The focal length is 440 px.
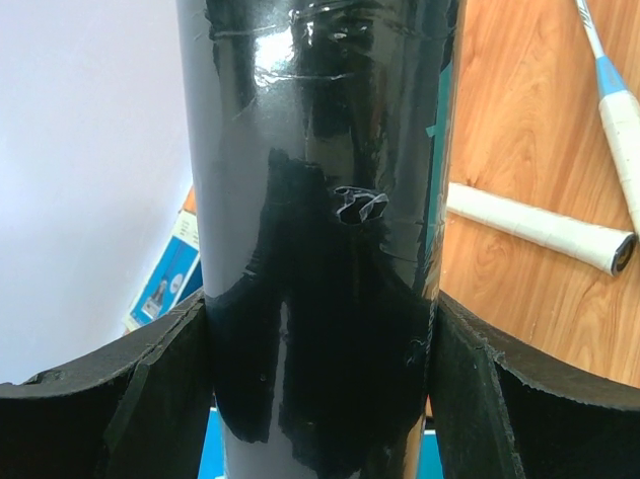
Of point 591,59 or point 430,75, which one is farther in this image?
point 591,59

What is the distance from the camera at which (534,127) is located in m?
0.39

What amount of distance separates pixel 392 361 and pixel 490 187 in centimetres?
32.4

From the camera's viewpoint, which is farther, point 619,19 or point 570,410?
point 619,19

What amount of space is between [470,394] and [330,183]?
0.06 metres

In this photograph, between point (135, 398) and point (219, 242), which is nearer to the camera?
point (135, 398)

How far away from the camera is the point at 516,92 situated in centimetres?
41.2

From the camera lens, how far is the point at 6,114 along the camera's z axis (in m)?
0.58

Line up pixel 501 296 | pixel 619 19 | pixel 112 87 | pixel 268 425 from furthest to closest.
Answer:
1. pixel 112 87
2. pixel 619 19
3. pixel 501 296
4. pixel 268 425

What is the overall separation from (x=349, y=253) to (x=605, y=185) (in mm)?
319

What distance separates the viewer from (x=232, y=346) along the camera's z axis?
0.360 feet

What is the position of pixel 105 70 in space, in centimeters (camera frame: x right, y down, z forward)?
(-32.0, -25.3, 65.9)

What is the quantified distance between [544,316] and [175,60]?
2.215 ft

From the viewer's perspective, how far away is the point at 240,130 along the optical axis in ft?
0.29

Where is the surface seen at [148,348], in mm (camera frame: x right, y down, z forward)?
(-35, 23, 91)

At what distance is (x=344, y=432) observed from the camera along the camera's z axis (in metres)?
0.11

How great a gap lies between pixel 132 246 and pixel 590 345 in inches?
25.66

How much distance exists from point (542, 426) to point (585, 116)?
36.9cm

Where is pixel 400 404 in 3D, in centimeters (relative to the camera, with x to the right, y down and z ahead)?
(2.0, 4.2, 11.1)

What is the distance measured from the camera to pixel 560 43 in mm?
403

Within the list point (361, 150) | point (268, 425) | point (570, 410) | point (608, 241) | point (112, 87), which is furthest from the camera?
point (112, 87)

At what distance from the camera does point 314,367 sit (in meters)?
0.10

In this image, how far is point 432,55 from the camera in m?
0.09
